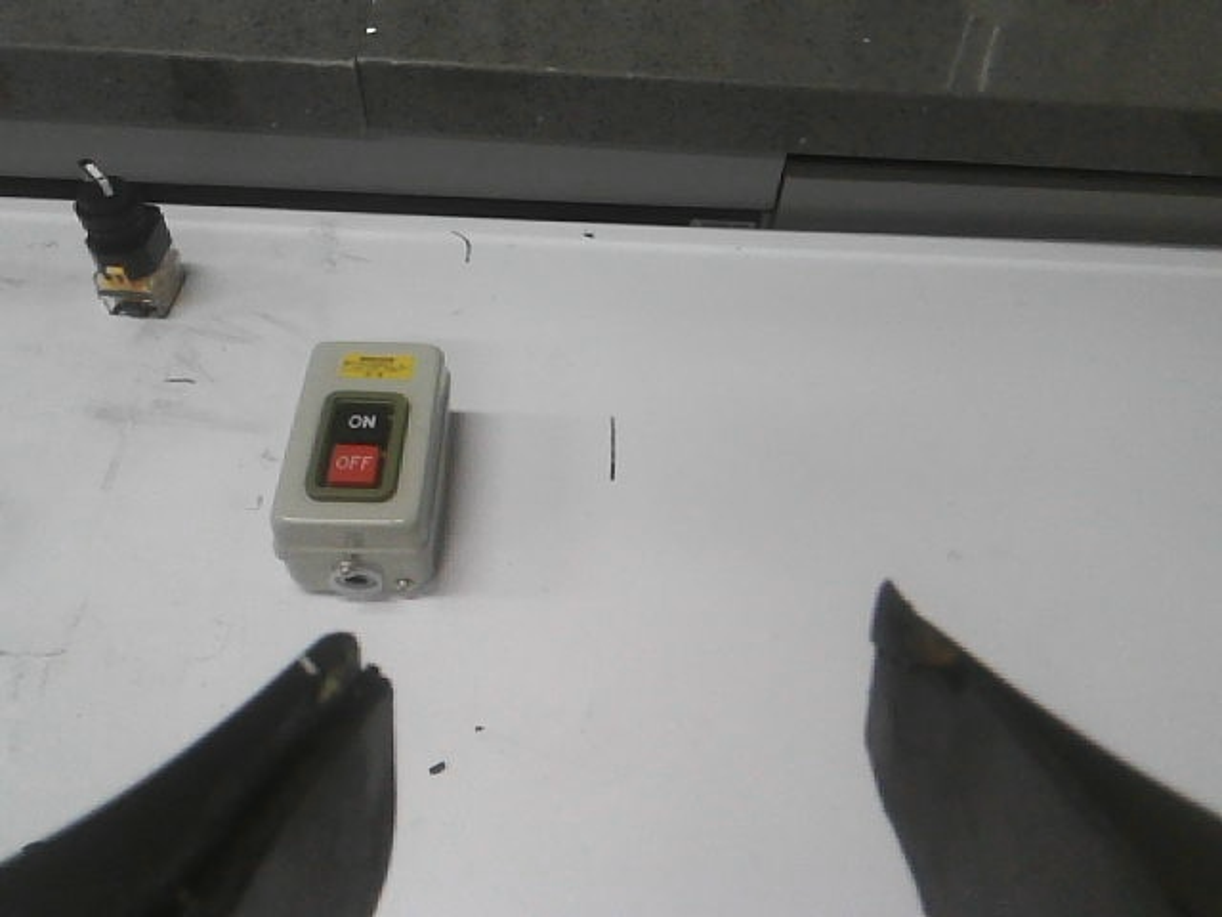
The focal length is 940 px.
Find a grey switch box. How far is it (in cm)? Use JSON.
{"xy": [358, 501], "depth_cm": 34.6}
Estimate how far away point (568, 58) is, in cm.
46.8
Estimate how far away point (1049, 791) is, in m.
0.075
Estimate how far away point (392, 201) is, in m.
0.534
